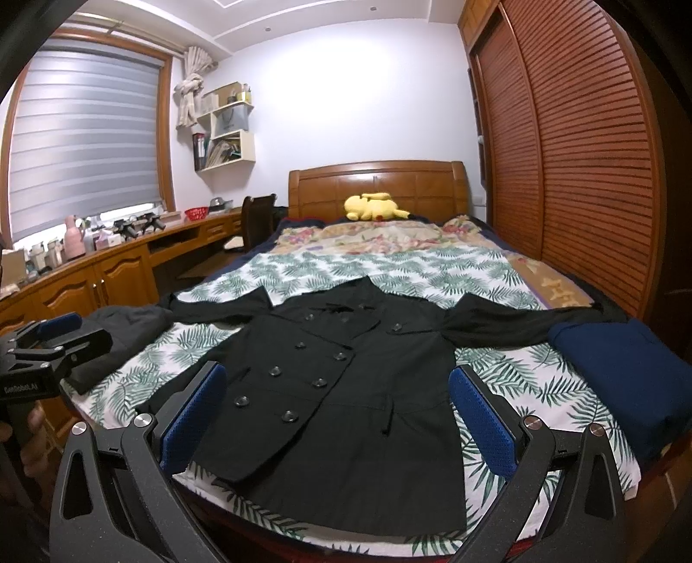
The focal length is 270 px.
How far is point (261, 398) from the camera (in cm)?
37.8
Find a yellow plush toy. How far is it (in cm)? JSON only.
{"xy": [366, 206], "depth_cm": 183.8}
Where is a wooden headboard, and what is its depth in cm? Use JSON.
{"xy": [428, 188], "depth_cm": 190.2}
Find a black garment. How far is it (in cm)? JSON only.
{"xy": [335, 427], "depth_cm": 31.4}
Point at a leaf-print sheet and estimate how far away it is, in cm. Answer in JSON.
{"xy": [534, 378], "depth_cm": 34.8}
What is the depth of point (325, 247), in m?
1.51
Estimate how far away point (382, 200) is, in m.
1.88
